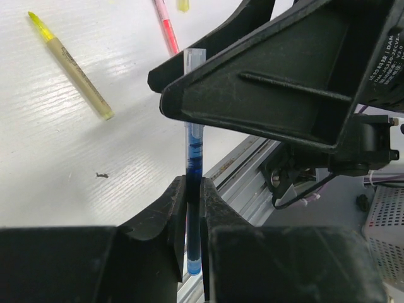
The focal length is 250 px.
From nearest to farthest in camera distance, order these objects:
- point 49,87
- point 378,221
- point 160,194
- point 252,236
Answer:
point 252,236 < point 49,87 < point 160,194 < point 378,221

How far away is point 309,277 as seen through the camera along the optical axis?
0.03 m

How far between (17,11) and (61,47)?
40 millimetres

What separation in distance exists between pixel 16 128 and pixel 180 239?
186mm

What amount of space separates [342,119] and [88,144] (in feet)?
0.69

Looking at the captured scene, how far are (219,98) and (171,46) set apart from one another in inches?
8.89

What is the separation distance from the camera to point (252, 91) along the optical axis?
0.10m

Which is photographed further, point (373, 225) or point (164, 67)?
point (373, 225)

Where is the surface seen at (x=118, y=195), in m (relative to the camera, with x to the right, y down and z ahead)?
(-0.085, 0.040, 0.247)

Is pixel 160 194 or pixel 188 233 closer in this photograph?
pixel 188 233

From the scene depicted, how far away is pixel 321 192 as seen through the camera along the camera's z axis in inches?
19.89

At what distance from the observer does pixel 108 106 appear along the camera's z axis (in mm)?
240

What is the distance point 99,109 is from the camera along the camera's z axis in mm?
236

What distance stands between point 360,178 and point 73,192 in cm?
68.2

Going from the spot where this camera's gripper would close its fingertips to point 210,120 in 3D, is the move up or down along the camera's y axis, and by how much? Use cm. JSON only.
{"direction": "up", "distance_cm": 3.1}

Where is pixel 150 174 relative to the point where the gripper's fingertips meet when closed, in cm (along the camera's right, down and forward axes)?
(-5.3, 0.4, 12.1)

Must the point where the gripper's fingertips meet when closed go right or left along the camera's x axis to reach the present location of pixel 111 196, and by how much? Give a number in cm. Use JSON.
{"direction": "left", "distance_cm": 8.5}

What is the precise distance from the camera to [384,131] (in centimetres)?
32.6

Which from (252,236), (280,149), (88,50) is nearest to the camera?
(252,236)

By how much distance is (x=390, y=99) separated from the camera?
16.0 centimetres

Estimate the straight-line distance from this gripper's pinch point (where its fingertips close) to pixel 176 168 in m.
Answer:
0.15

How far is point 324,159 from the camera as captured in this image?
39.5 cm

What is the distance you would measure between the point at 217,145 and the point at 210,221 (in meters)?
0.26

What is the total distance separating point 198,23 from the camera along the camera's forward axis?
0.33m

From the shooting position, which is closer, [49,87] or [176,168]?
[49,87]

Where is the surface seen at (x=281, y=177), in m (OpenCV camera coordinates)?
(0.130, 0.038, 0.413)

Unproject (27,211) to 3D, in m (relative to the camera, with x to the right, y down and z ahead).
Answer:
(-0.143, 0.046, 0.199)
